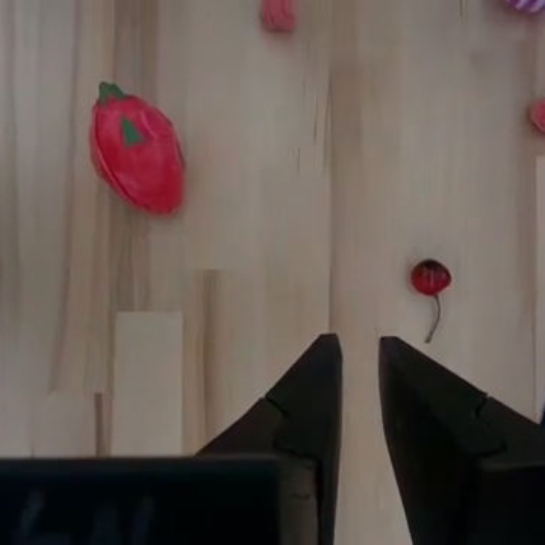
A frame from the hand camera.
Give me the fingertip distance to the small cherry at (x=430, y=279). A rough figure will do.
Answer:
About 205 mm.
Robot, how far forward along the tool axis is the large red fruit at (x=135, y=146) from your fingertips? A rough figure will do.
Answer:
176 mm from the fingertips.
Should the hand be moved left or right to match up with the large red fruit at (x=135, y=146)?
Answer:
Left, as far as I can tell.
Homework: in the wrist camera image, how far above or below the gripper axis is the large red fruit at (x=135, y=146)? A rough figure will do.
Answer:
Shift 32 mm up to line up.
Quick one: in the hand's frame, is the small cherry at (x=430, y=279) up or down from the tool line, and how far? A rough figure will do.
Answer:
It's 50 mm down.
